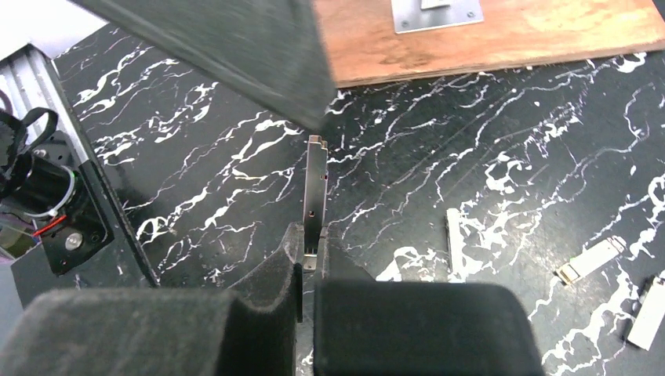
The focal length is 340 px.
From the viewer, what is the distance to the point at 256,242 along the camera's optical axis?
337 mm

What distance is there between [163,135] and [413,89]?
30.4cm

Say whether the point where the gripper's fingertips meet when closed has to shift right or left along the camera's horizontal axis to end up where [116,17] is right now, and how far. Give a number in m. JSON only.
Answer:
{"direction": "left", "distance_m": 0.039}

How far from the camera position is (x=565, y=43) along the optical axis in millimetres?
353

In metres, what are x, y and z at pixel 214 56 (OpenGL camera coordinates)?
(-0.028, 0.032, -0.080)

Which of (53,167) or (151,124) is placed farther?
(151,124)

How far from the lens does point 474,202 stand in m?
0.315

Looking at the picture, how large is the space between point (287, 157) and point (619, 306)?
31.9 cm

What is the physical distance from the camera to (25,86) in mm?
504

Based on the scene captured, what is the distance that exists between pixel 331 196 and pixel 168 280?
0.601ft

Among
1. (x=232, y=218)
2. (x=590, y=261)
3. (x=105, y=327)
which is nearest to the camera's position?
(x=105, y=327)

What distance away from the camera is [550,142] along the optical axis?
0.325 metres

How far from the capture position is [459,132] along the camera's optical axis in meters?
0.346

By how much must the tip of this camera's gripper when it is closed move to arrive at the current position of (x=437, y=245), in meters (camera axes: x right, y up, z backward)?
(0.101, -0.031, -0.155)

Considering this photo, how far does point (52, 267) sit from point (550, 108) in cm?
54.8

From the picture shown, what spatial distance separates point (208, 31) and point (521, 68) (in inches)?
14.95

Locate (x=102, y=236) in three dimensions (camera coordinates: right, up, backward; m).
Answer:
(-0.251, -0.049, -0.367)

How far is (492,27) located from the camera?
1.236 ft

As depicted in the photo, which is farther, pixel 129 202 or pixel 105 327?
pixel 129 202

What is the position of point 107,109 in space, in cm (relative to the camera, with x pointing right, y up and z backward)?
(-30.5, 11.1, -45.4)

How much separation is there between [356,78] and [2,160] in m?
0.351

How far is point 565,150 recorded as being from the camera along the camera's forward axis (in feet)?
1.047

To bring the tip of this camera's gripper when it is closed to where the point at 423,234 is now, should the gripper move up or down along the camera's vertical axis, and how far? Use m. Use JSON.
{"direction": "down", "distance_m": 0.022}

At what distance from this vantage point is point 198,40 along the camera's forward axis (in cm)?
7.8

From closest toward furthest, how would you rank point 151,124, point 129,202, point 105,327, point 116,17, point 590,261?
point 105,327, point 116,17, point 590,261, point 129,202, point 151,124

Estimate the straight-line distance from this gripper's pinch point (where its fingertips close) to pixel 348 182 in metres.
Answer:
0.200
